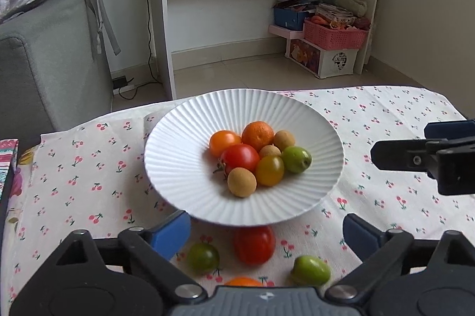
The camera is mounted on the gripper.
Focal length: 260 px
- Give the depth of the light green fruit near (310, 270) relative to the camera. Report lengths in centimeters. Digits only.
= 19.3
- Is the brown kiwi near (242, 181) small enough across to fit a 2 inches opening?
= Yep
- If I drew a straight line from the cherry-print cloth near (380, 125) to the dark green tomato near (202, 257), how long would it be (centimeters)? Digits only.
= 32.8
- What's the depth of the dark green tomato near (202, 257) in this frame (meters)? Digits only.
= 0.198
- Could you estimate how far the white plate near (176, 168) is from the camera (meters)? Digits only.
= 0.254
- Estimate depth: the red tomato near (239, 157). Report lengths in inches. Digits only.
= 10.2
